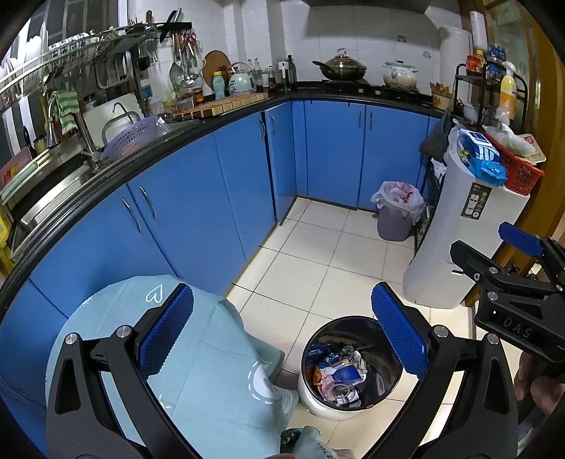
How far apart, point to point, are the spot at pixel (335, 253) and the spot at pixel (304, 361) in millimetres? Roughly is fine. 865 millimeters
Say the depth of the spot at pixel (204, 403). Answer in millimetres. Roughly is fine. 212 millimeters
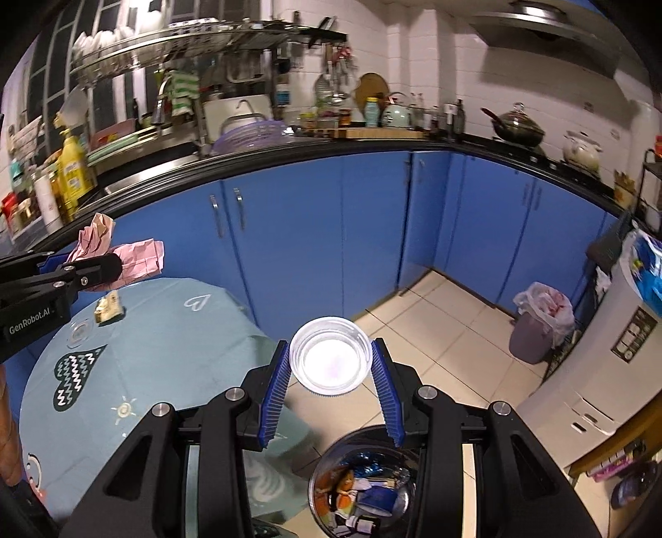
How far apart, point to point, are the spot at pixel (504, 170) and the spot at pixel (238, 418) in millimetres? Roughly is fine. 1243 millimeters
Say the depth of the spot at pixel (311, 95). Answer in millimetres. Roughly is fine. 1007 millimeters
